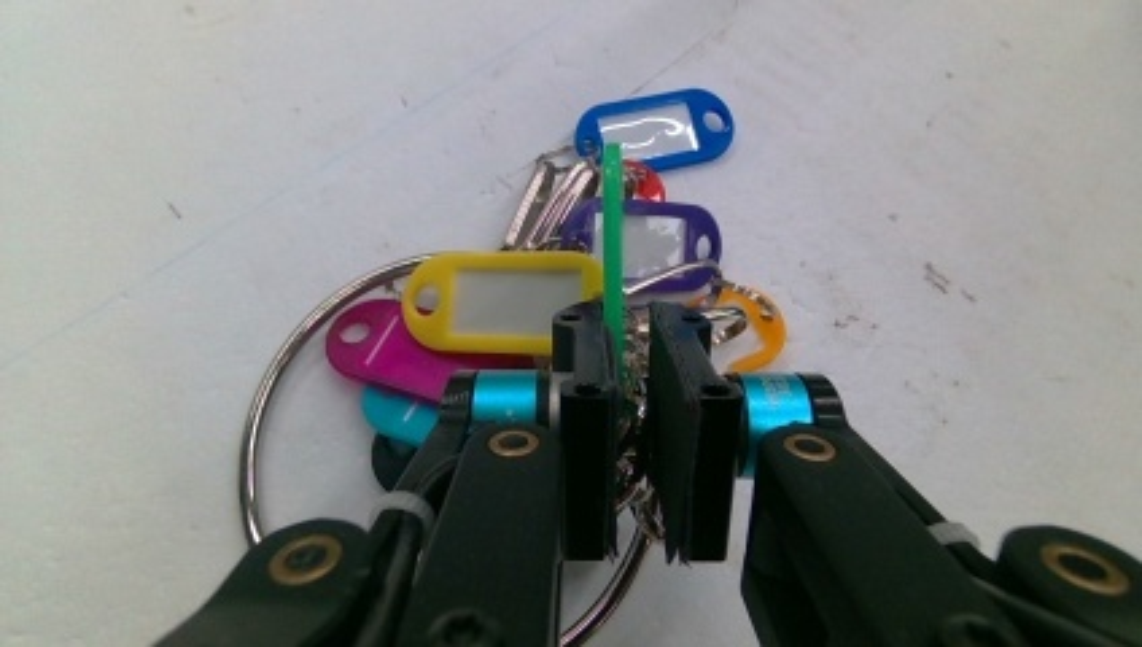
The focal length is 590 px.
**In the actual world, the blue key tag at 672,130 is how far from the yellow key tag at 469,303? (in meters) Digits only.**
0.082

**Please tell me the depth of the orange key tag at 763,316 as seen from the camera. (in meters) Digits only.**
0.145

